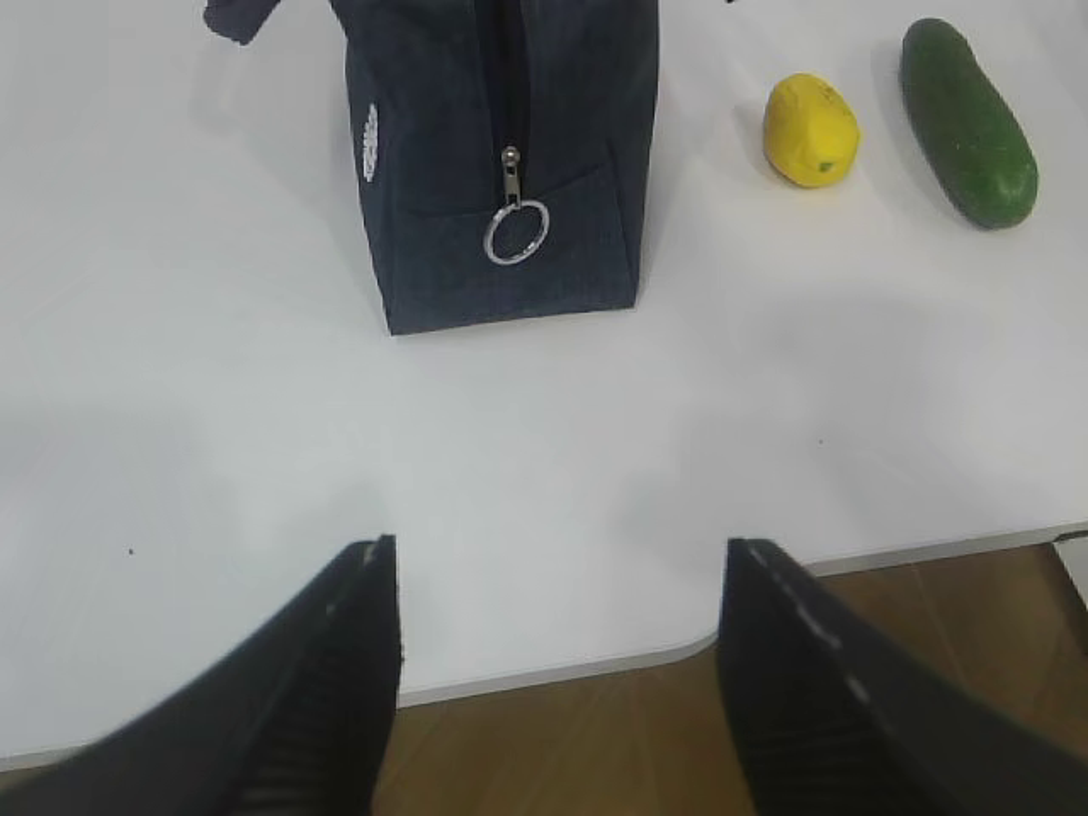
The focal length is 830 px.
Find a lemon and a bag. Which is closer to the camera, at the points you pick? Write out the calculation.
Lemon: at (811, 130), depth ≈ 46.6 cm
Bag: at (493, 152), depth ≈ 36.1 cm
Compare the depths: 36.1 < 46.6
Closer to the camera: bag
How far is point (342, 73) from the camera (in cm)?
55.8
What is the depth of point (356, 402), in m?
0.413
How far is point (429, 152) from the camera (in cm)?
36.1
